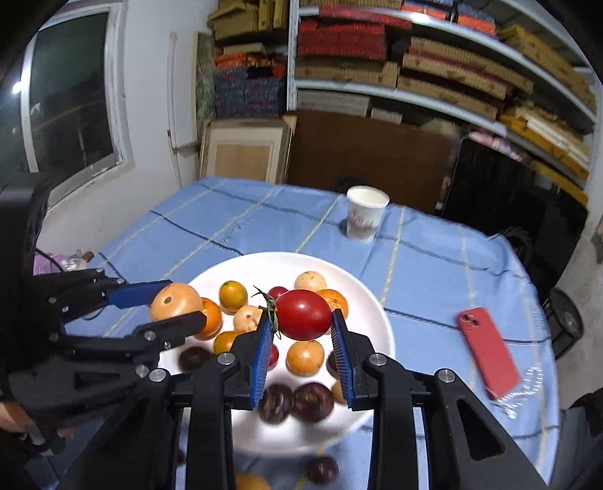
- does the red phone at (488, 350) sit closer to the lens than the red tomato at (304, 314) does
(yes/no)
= No
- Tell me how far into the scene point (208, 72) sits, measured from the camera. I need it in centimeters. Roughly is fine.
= 109
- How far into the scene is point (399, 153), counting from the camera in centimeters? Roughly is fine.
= 99
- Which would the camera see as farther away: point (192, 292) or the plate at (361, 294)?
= plate at (361, 294)
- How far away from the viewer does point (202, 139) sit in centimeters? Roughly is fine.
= 129
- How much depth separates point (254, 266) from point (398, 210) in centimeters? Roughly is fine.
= 18
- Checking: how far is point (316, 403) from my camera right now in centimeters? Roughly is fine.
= 18
